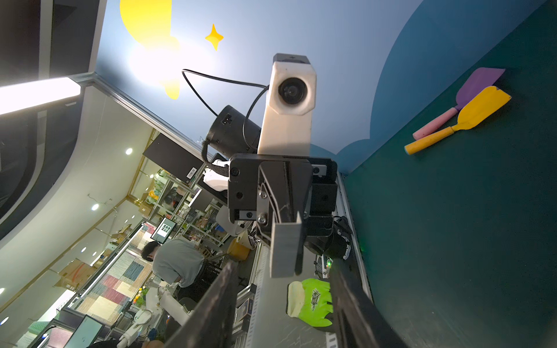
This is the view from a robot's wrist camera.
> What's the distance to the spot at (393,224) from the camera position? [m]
Roughly 0.454 m from the viewpoint.
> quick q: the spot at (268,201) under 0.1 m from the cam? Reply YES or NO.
NO.
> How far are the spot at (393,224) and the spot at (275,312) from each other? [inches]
It's about 17.9 in.
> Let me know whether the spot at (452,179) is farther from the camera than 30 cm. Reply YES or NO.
YES.
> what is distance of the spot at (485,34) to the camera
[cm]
Maybe 50.8 cm.
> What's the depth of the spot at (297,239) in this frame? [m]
Roughly 0.101 m.
